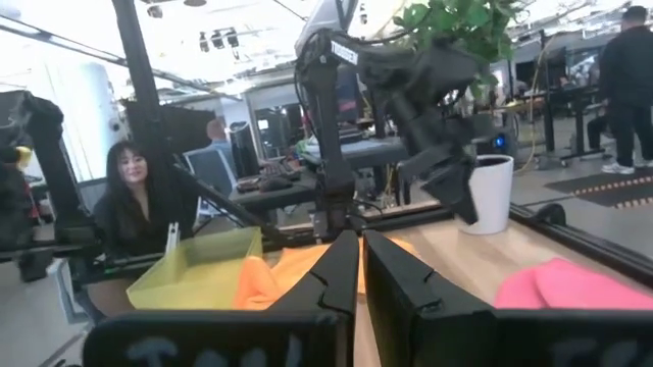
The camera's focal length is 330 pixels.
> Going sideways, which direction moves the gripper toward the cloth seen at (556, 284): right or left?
Right
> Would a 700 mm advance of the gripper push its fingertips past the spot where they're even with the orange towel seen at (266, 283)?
Yep
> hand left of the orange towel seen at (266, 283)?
Nope
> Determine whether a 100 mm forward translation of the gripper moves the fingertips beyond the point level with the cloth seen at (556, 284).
Nope
